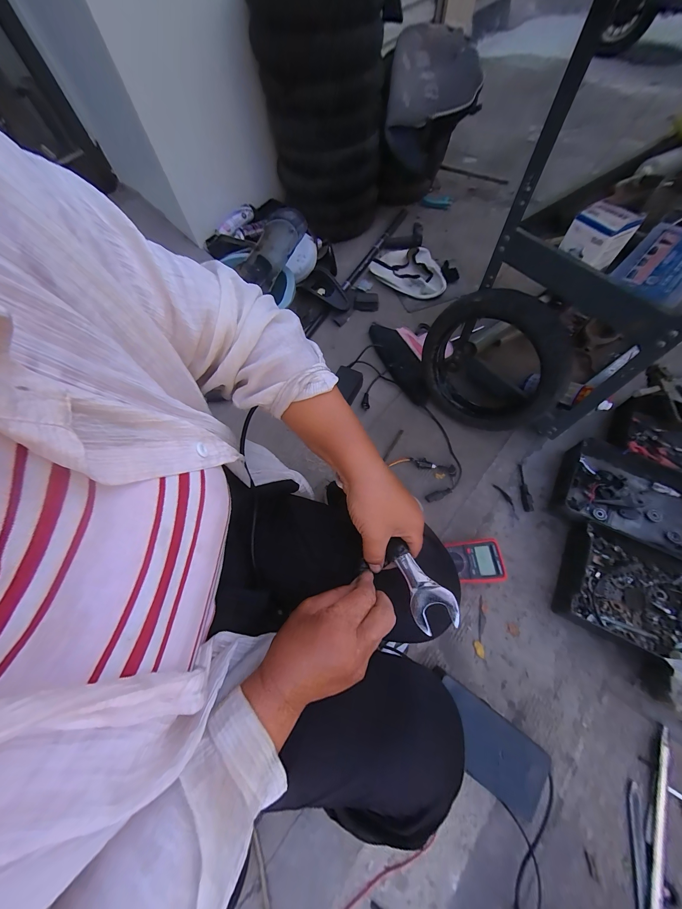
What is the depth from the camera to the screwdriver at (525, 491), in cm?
77.8
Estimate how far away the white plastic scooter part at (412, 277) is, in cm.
111.7
